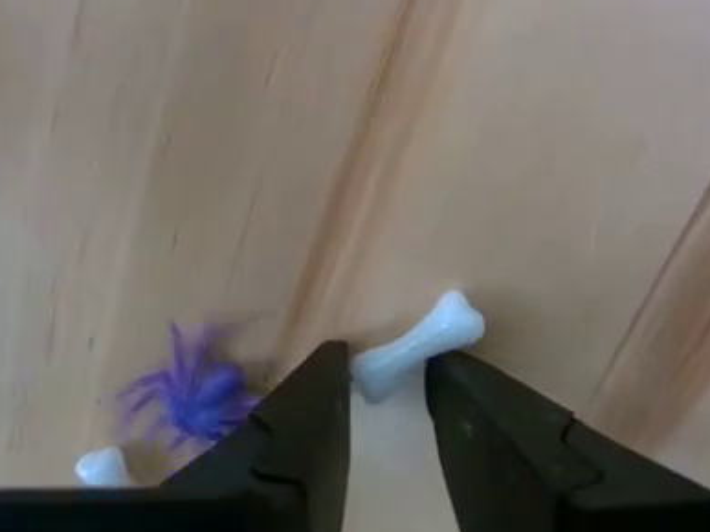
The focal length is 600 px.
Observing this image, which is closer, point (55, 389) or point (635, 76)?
point (635, 76)

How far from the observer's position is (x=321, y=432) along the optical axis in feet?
0.233

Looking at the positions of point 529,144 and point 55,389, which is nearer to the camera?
point 529,144

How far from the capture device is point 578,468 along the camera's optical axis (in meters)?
0.063

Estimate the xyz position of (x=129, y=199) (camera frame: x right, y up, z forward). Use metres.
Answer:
(-0.038, 0.011, 0.100)

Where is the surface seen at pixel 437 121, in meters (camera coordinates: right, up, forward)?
(0.013, 0.022, 0.092)

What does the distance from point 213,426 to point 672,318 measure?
3.25 inches

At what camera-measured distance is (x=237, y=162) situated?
0.317ft

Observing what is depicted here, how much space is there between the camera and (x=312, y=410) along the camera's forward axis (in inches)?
2.98

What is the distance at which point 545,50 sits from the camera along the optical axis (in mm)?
88

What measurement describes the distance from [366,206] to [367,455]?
48mm

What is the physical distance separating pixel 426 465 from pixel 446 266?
3.9cm

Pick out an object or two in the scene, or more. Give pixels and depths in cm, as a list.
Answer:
- purple spider [189, 395]: 11.0 cm
- white bone [419, 345]: 10.2 cm

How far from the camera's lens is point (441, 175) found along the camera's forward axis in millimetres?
95

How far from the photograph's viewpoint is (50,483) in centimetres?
12.1

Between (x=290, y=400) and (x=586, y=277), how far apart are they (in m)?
0.053

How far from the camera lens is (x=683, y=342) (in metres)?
0.100

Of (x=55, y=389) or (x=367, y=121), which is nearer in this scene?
(x=367, y=121)
